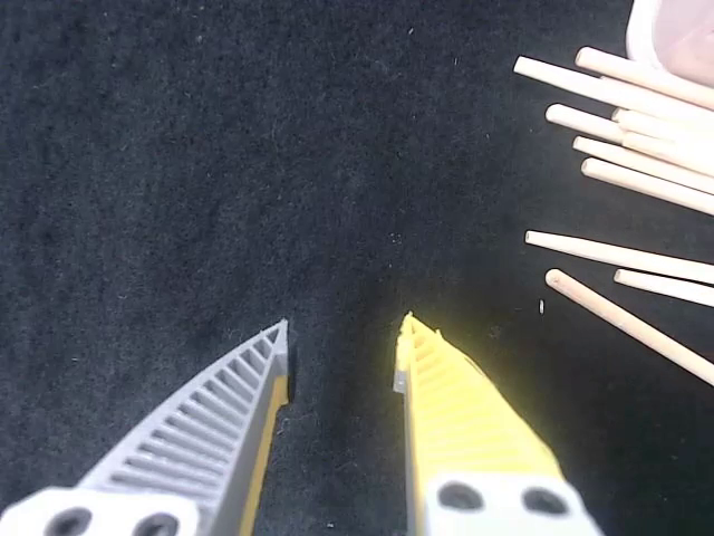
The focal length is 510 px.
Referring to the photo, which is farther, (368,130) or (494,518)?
(368,130)

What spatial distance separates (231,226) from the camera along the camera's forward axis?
0.530 feet

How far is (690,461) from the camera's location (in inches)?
6.28

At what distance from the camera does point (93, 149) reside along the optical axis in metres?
0.16

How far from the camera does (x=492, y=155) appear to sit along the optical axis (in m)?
0.16

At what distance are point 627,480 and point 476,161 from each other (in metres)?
0.11

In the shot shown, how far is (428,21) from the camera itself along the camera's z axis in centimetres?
16.7

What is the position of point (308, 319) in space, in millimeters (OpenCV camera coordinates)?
(-11, 19, 160)

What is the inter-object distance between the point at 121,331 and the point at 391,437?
0.297ft

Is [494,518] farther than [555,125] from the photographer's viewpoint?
No

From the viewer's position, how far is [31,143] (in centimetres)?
16.2

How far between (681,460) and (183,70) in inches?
7.91

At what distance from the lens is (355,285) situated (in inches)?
6.36

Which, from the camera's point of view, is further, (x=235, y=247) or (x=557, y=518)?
(x=235, y=247)

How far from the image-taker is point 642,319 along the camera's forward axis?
6.35 inches

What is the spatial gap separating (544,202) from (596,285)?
0.03 metres

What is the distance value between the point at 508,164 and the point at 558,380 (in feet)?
0.23

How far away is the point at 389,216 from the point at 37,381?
122 millimetres

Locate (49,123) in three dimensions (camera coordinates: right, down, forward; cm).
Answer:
(-9.4, -4.4, 16.2)

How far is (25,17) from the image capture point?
165 millimetres

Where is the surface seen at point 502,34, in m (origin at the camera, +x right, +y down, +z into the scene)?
(0.052, -0.074, 0.167)
